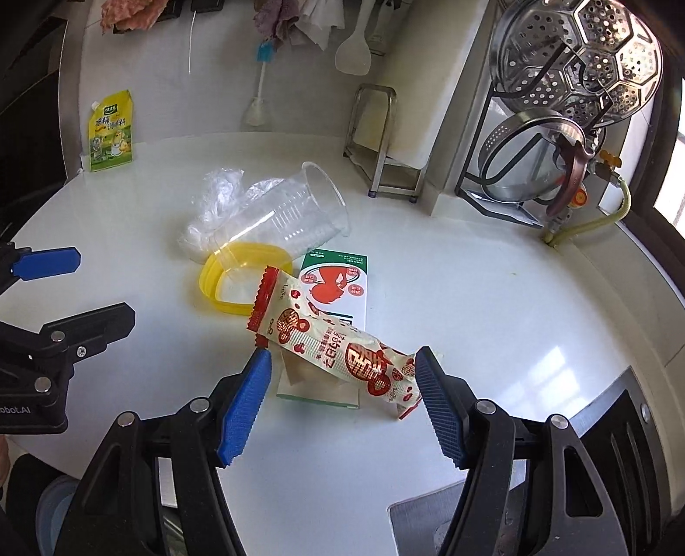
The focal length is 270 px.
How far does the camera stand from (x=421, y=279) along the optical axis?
262 mm

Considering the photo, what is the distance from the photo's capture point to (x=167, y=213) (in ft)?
0.910

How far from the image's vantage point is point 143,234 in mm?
241

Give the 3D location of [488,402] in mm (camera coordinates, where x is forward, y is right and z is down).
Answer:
(72, 48, 41)

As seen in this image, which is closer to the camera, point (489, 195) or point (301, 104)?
point (489, 195)

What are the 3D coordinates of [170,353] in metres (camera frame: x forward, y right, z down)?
(0.152, -0.118, 0.050)

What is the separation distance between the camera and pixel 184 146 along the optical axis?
451 millimetres

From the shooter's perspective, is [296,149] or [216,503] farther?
[296,149]

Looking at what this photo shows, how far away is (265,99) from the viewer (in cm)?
44.0

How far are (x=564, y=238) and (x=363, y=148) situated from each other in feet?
1.453

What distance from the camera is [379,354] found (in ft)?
0.407

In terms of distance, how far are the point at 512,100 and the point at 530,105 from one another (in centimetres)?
2.8

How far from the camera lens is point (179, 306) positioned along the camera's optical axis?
0.183m

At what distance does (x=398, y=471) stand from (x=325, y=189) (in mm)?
192

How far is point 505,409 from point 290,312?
0.583 feet

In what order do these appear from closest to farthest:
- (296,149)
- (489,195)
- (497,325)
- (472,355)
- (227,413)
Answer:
(227,413)
(472,355)
(497,325)
(489,195)
(296,149)

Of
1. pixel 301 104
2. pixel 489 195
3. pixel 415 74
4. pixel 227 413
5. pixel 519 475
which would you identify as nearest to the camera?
pixel 227 413

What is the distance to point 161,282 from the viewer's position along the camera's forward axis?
0.645 feet

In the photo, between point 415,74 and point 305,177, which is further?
point 415,74

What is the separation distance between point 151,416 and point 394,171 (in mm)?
428

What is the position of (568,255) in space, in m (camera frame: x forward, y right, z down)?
(0.399, 0.457, -0.052)

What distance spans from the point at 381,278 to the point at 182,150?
1.665ft

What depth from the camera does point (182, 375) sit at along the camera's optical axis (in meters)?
0.143
